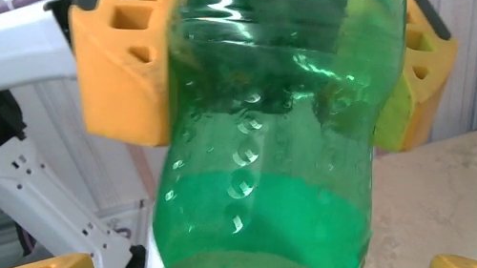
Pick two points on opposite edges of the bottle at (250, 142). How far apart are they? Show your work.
Real size: about 4.6 cm
Endpoints: (171, 135), (372, 155)
Apparent size = sqrt((372 - 171)^2 + (155 - 135)^2) = 202 px
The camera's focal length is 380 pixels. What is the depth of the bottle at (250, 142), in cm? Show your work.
Distance = focal length * real size / apparent size = 380 * 4.6 / 202 = 8.7 cm
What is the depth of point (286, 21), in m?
0.08
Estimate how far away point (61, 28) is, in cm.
24.8
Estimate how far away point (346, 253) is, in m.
0.08
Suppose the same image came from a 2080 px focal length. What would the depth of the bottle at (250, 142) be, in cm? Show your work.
Distance = focal length * real size / apparent size = 2080 * 4.6 / 202 = 47.4 cm
